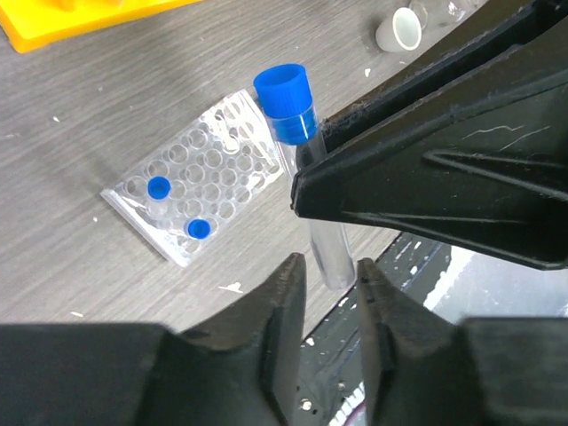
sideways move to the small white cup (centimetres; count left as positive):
-8
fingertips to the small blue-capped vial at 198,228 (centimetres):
13
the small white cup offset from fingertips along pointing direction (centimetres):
35
